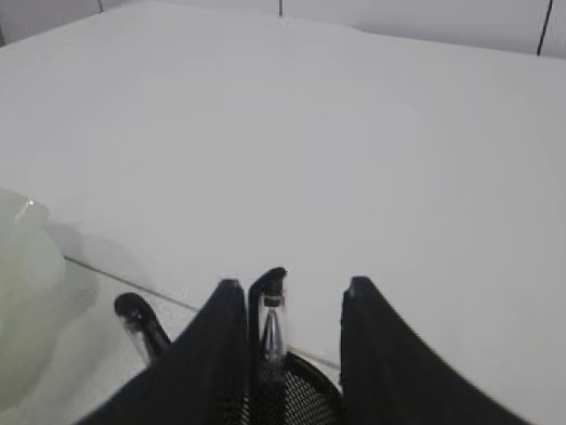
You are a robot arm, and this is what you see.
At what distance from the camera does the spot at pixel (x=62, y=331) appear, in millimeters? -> 336
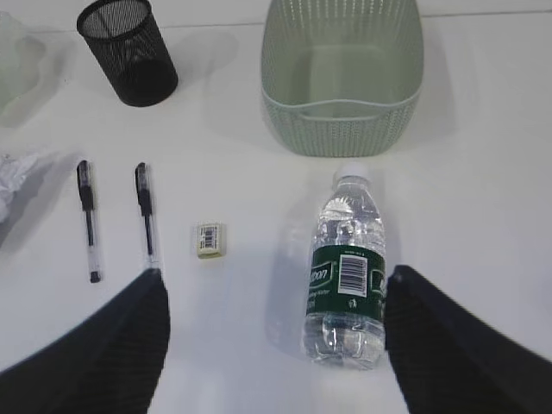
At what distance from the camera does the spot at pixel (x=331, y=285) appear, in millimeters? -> 319
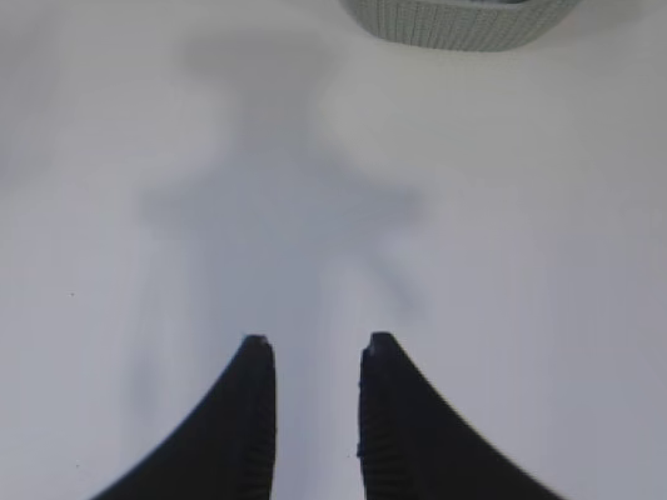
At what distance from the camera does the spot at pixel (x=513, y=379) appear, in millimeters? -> 364
